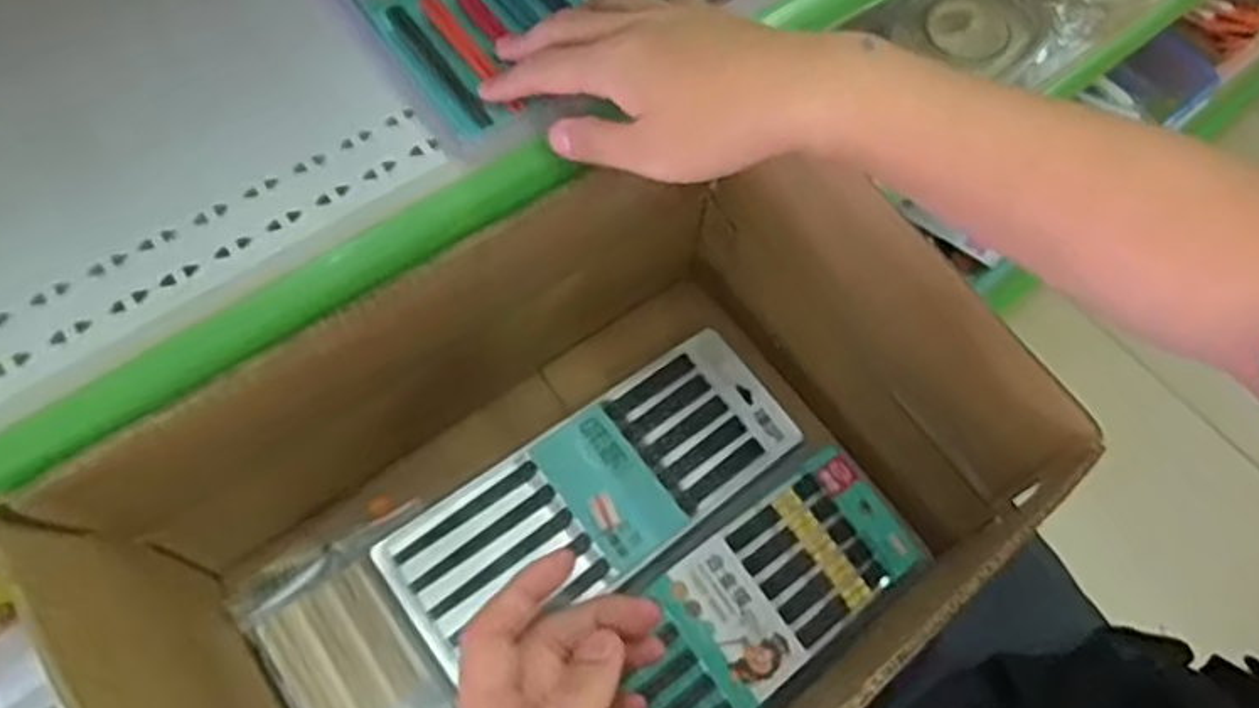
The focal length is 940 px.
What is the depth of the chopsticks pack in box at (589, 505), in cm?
66.3
